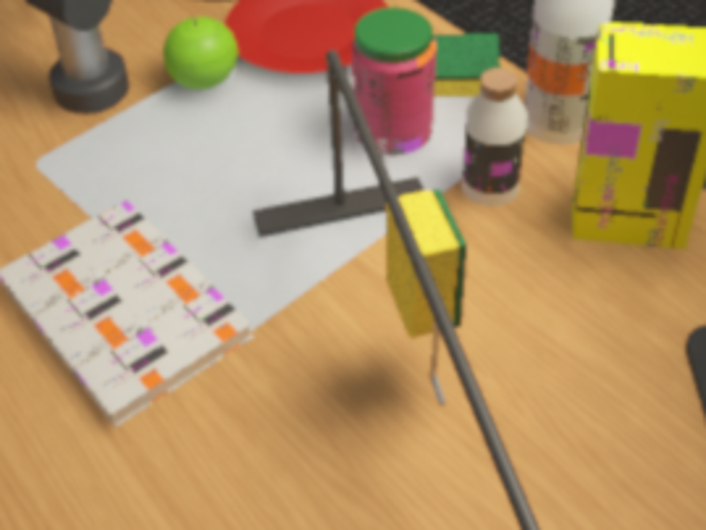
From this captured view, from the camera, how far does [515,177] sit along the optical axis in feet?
3.192

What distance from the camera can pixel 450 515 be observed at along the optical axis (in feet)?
2.567

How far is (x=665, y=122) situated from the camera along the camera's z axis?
845 millimetres

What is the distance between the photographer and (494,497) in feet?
2.596

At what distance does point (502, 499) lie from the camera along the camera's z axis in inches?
31.09

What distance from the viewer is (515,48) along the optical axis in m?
2.276

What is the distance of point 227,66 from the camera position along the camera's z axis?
108.7cm

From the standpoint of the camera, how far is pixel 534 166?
1.024 m

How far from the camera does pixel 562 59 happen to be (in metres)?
0.967
